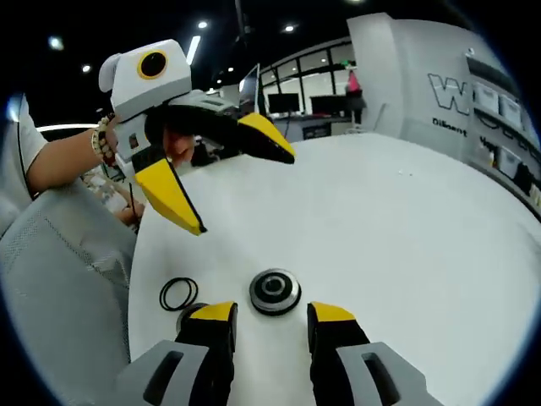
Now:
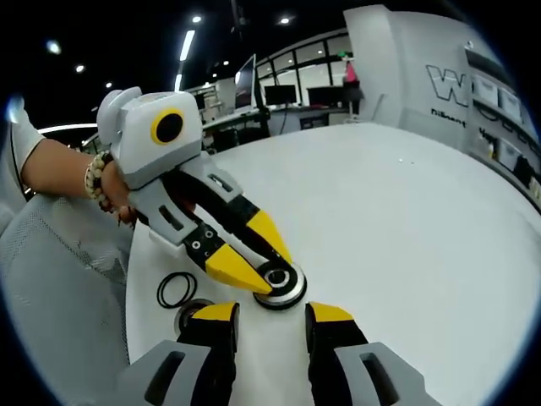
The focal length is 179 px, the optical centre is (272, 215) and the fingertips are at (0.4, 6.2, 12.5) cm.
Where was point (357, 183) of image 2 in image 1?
[356, 194]
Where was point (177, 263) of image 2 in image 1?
[180, 269]
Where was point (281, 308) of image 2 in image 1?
[277, 313]
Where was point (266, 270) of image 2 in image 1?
[263, 278]
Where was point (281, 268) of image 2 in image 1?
[277, 276]
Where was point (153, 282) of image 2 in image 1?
[156, 286]
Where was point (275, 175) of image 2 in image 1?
[277, 184]
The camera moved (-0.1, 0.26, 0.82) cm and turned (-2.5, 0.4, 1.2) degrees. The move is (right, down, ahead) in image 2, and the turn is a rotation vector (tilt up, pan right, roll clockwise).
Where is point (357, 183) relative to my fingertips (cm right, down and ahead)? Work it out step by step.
Match in image 1: (356, 194)
Lens distortion: small
Without the rotation = (356, 194) rotated by (2.5, -0.4, -1.2) degrees = (354, 184)
Disparity in x = 354 - 357 = -3 px, too small to triangulate
Depth ≈ 26.8 cm
Right of the camera ≈ 13.9 cm
Down from the camera ≈ -5.4 cm
Offset = (right, down, depth) - fingertips = (13.9, -5.4, 26.8) - (0.4, 6.2, 12.5) = (13.5, -11.6, 14.3) cm
Would the fingertips close on that exact spot? no
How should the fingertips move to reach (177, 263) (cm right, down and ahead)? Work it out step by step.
Match in image 1: (180, 269)
Lens distortion: too large to triangulate
Depth ≈ 17.8 cm
Right of the camera ≈ -10.8 cm
Down from the camera ≈ 5.4 cm
Offset = (right, down, depth) - fingertips = (-10.8, 5.4, 17.8) - (0.4, 6.2, 12.5) = (-11.2, -0.8, 5.3) cm
Would the fingertips close on that exact spot? no
